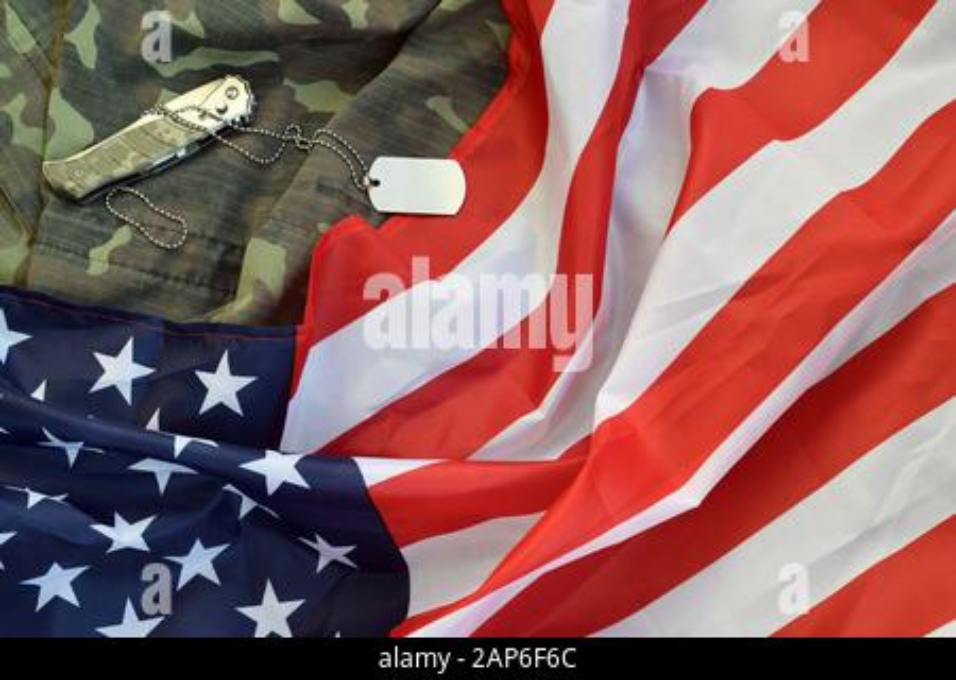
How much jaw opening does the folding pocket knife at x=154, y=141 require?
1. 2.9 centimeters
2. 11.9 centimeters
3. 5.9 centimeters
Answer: 1
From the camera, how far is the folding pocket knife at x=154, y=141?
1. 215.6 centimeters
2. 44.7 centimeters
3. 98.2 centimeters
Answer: 3
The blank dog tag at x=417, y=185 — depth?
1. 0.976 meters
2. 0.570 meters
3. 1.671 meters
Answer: 1
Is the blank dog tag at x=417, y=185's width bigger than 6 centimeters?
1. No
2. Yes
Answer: 1
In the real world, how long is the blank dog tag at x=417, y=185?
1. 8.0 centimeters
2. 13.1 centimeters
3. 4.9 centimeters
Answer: 3
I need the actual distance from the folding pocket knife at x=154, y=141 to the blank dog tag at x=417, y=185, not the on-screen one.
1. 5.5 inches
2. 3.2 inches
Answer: 1
